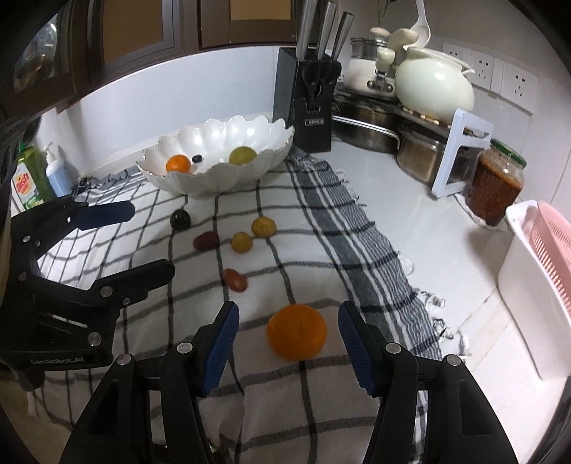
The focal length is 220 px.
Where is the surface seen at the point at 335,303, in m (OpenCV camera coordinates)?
(0.042, 0.052, 0.191)

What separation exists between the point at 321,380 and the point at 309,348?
0.110ft

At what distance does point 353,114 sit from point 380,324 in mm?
437

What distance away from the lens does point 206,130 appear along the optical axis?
420mm

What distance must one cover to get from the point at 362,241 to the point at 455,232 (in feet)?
0.551

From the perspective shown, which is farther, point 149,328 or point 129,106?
point 129,106

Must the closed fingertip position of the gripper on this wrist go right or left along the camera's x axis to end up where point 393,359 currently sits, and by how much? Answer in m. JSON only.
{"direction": "right", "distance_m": 0.037}

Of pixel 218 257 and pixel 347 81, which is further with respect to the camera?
pixel 347 81

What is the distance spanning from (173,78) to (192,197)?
13.00 inches

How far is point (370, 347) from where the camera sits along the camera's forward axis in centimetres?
7.6

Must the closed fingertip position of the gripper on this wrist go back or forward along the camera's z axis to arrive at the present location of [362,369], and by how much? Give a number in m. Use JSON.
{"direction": "back", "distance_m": 0.055}

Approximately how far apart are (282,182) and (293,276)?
0.180 m

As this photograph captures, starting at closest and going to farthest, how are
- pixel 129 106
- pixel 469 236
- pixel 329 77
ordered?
pixel 469 236 → pixel 329 77 → pixel 129 106

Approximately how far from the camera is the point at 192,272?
21.9cm

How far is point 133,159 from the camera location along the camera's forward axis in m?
0.420

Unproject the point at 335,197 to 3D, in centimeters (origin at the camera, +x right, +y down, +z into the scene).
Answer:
(6.8, -7.0, 30.9)

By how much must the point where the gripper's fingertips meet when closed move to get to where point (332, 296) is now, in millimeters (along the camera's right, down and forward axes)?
(39, 10, 69)

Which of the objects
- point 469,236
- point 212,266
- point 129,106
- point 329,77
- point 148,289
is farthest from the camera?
point 129,106

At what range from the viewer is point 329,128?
39.9 cm

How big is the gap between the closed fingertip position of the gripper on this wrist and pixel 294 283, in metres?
0.081

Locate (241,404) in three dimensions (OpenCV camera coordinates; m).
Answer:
(-0.035, 0.118, 0.130)

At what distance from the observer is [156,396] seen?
12.5 centimetres

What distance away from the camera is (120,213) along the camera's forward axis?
141mm

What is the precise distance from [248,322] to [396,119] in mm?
472

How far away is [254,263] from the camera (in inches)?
8.93

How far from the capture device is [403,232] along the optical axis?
26.2cm

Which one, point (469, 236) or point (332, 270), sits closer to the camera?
point (332, 270)
